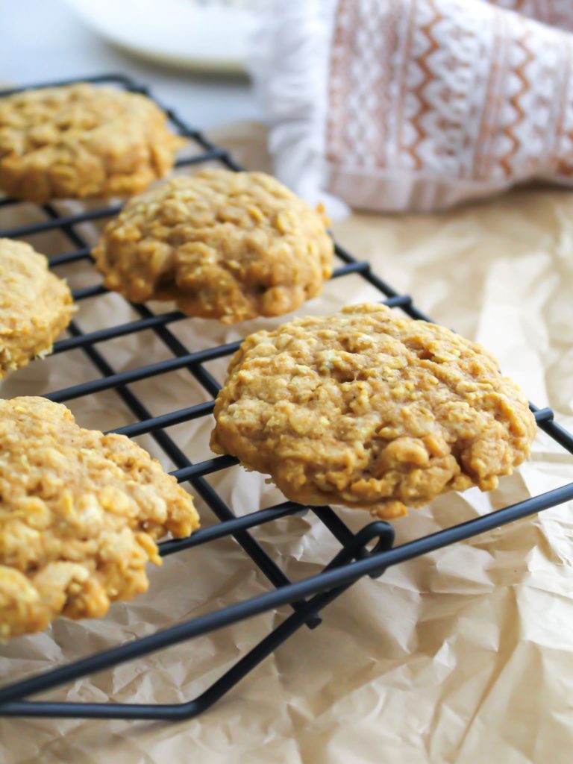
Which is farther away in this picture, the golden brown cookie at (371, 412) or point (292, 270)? point (292, 270)
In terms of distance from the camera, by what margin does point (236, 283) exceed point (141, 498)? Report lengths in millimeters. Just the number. 72
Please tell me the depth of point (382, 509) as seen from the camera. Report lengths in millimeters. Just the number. 308
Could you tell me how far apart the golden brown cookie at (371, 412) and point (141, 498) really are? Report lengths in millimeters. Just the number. 56
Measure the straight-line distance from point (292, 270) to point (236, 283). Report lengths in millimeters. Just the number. 15
